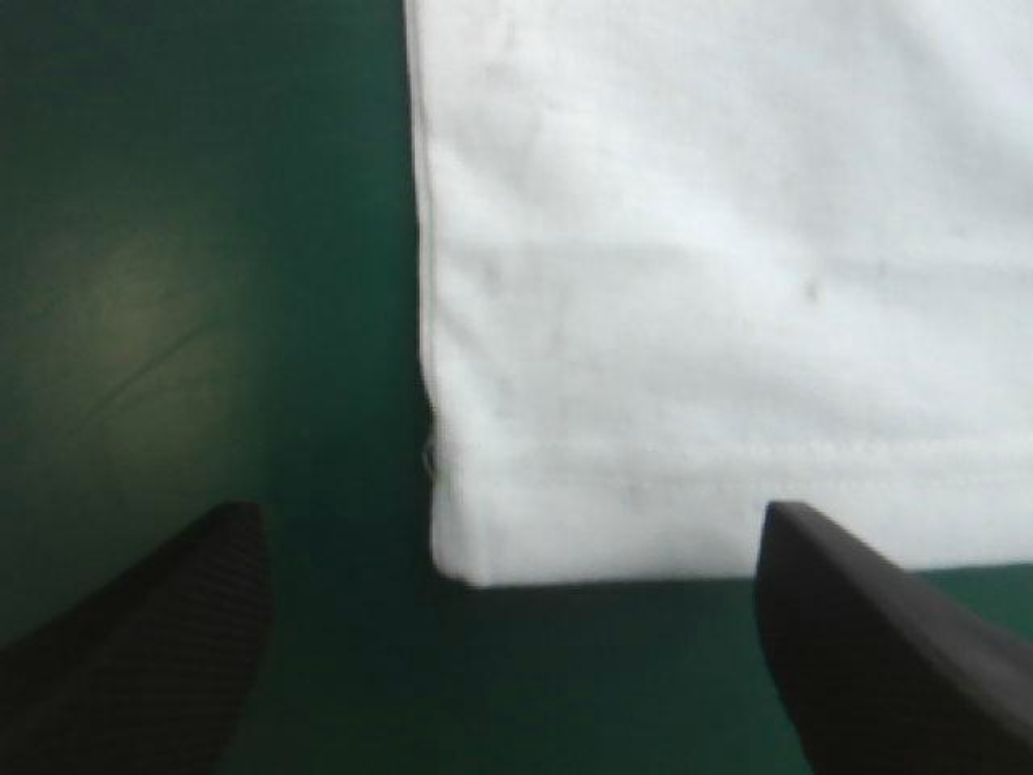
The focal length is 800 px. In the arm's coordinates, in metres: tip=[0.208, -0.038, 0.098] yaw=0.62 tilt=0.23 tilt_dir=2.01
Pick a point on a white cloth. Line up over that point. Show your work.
White cloth: at (639, 286)
Where the gripper would land: (512, 503)
Offset right in the image ≈ 0.024 m
Offset up in the image ≈ 0.038 m
Image right, in the arm's axes = (cos(yaw), sin(yaw)) = (cos(0.62), sin(0.62)) = (0.814, 0.581)
Image up, in the arm's axes = (-sin(yaw), cos(yaw)) = (-0.581, 0.814)
Move = offset right × image right + offset up × image up = 0.024 × (0.814, 0.581) + 0.038 × (-0.581, 0.814) = (-0.003, 0.045) m
Goal = tip + move = (0.208, -0.038) + (-0.003, 0.045) = (0.205, 0.007) m
Distance to move = √((-0.003)² + 0.045²) = 0.045 m
Already lined up (within 0.02 m)? 0.045 ≥ 0.02, so no
